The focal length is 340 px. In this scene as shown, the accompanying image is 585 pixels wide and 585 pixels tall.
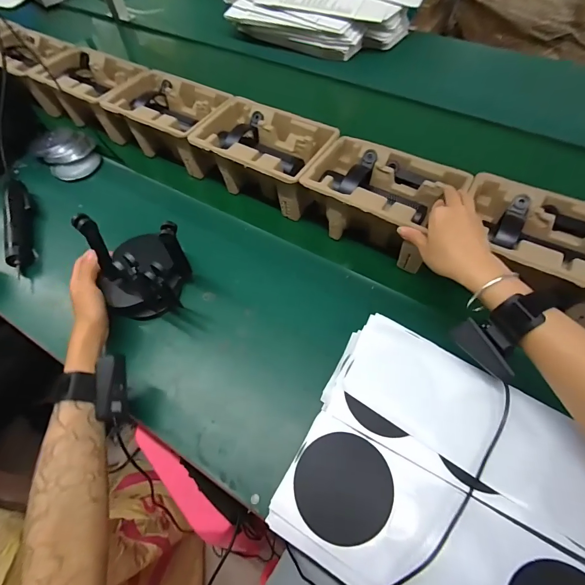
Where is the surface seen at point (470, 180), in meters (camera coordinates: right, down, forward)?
(0.263, -0.166, 0.508)

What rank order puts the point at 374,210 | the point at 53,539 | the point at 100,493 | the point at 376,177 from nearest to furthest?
the point at 53,539, the point at 100,493, the point at 374,210, the point at 376,177

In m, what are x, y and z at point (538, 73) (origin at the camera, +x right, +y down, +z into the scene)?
(1.028, -0.915, 1.437)

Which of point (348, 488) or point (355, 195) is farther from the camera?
point (355, 195)

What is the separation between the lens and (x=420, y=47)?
1606 mm

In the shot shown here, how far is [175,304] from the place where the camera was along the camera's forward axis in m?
0.520

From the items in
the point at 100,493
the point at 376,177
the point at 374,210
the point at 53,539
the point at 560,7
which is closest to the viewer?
the point at 53,539

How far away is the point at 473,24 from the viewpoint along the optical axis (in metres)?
1.638

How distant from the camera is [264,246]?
59.1cm

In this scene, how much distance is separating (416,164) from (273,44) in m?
0.693

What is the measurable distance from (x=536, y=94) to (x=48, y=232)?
1847 mm

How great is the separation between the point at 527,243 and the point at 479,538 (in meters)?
0.335

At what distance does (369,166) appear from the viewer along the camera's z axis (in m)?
0.545

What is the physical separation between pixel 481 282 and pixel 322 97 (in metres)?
1.248

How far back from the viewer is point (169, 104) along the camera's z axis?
2.249 feet

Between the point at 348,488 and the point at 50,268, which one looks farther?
the point at 50,268

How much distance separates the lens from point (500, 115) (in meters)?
1.604

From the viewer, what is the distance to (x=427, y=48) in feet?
5.263

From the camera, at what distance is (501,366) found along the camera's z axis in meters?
0.342

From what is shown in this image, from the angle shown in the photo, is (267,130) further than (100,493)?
Yes

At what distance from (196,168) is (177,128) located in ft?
0.249

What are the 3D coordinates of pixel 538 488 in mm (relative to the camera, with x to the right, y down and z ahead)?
(240, 191, 335)

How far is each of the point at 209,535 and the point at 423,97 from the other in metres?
1.988
